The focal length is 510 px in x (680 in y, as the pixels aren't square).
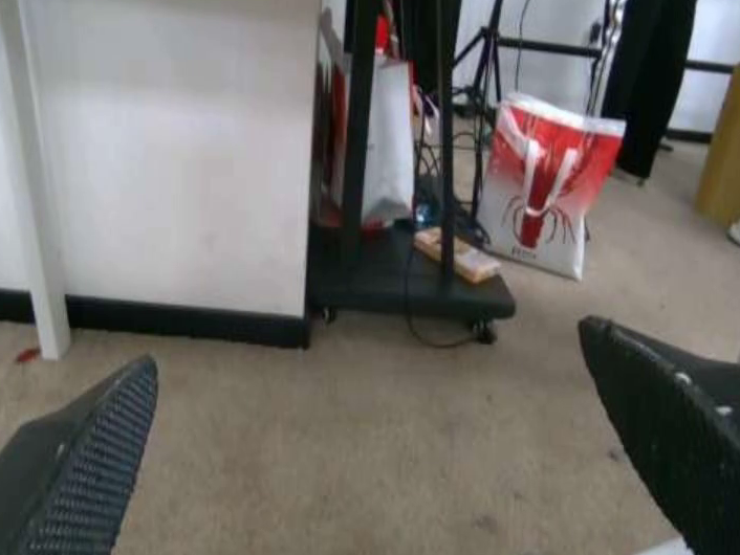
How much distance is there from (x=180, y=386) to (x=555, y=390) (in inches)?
26.46

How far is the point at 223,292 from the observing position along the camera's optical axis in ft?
2.965

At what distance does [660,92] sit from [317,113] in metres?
1.715

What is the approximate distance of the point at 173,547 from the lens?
58.6cm

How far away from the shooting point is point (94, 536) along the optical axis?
0.082 meters

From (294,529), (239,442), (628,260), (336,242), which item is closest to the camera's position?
(294,529)

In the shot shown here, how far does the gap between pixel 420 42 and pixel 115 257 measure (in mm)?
2202

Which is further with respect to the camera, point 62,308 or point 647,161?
point 647,161

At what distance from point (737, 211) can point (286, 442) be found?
1.805 m

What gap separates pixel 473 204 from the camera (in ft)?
4.730

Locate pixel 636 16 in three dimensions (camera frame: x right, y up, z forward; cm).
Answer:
(91.9, 67.3, 186.5)

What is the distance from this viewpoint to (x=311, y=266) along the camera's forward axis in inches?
40.53

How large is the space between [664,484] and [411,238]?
1105 mm

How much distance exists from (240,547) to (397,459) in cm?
26.0

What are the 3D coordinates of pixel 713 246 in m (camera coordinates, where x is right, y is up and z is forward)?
(1.097, 0.070, 1.724)

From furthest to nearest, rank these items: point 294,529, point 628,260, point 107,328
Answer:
point 628,260, point 107,328, point 294,529

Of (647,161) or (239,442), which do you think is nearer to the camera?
(239,442)

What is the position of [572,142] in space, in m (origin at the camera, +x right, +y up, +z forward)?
(0.488, 0.240, 1.280)

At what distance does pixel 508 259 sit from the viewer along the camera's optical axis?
140.2 cm

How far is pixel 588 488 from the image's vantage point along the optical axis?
30.61 inches

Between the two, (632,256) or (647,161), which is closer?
(632,256)

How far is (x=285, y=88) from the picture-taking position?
2.633ft

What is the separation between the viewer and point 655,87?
2.094m
